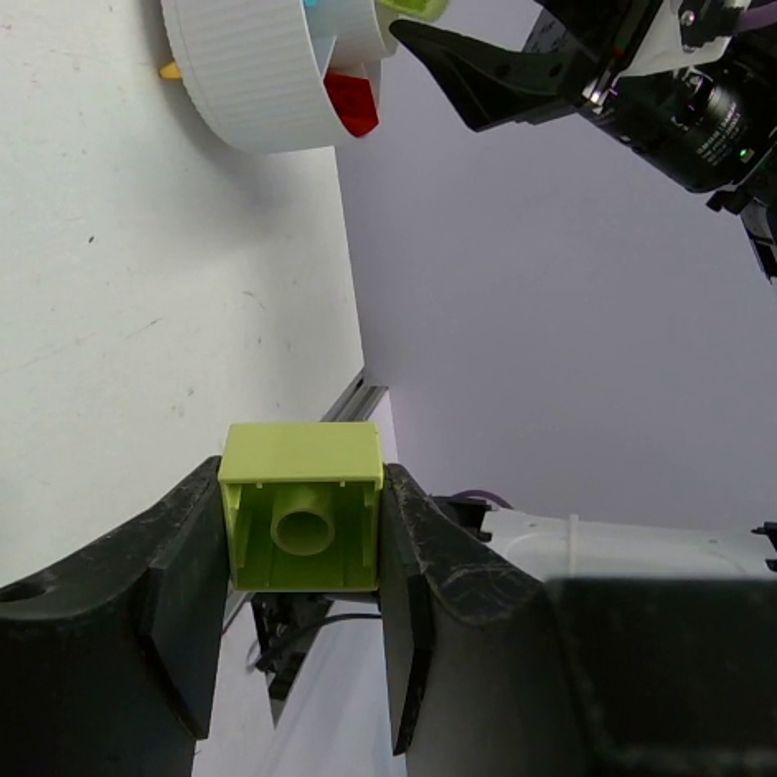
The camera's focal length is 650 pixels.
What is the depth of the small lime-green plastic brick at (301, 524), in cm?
13.6
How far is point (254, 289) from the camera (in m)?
0.473
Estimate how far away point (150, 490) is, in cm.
35.4
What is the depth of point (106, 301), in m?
0.320
